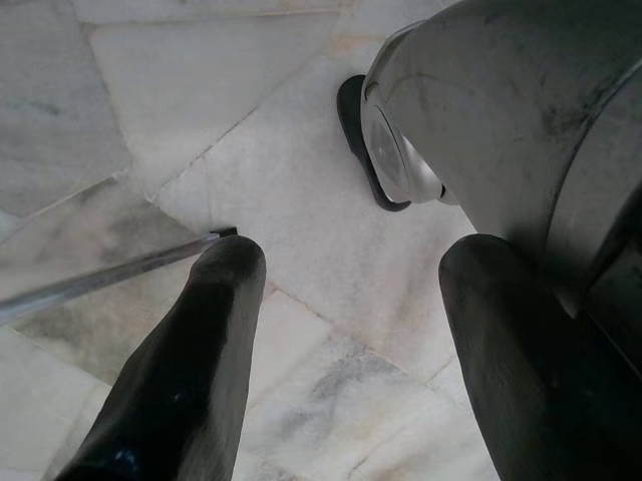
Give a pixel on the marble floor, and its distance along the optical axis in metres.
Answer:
(202, 119), 0.529 metres

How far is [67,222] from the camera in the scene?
55.8cm

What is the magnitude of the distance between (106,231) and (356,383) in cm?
43.8

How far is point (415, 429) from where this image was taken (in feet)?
2.202

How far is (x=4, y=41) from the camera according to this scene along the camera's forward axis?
49.5 centimetres

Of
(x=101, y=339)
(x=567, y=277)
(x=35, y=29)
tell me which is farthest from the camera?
(x=101, y=339)

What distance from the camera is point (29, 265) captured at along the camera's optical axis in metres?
0.572

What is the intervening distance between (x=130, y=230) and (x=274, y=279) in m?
0.214

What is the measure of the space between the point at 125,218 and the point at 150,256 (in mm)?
126

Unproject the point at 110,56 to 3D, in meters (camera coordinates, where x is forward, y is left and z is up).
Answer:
(0.503, 0.271, 0.239)

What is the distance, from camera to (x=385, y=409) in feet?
2.157

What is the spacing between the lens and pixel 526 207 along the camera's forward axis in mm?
86

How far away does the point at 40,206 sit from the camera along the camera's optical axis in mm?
550

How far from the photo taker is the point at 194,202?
0.559m

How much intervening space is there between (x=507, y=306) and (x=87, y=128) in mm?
594

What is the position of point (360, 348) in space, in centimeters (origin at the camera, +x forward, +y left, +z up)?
(62.6, -5.6, -16.1)

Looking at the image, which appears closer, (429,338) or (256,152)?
(256,152)

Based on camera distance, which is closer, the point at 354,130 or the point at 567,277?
the point at 567,277
